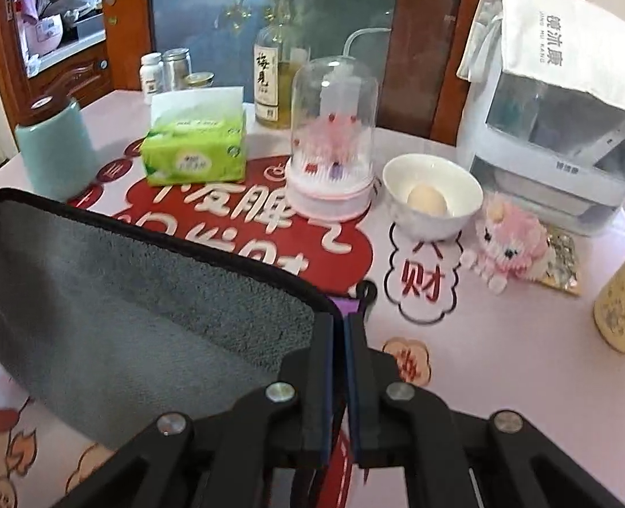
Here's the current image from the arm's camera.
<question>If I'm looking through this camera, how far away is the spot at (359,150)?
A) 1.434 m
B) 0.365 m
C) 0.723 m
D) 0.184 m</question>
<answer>B)</answer>
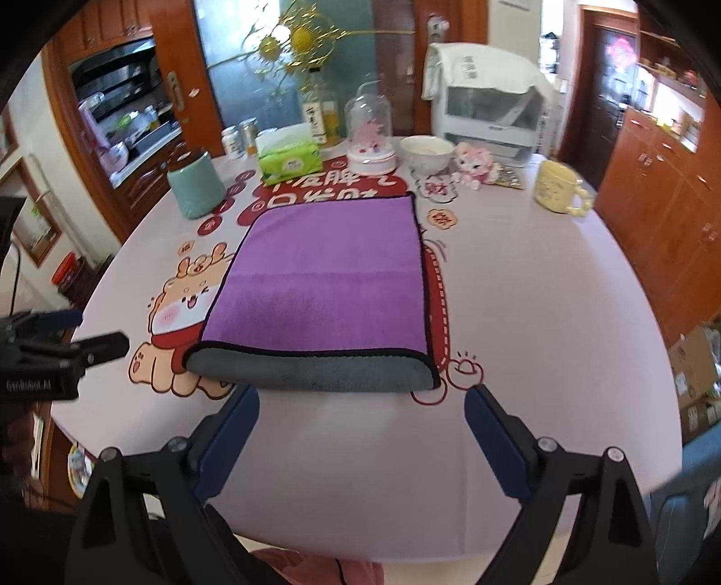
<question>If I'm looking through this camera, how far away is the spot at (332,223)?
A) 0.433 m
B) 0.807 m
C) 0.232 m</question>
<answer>A)</answer>
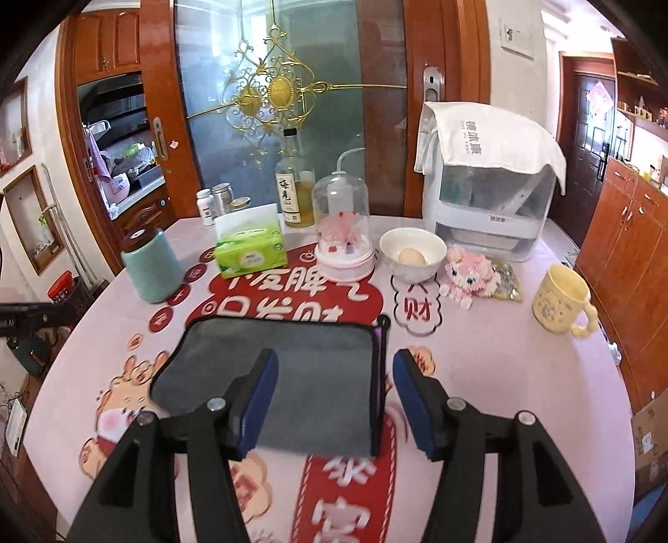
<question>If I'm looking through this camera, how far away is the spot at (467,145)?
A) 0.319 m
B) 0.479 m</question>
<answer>A)</answer>
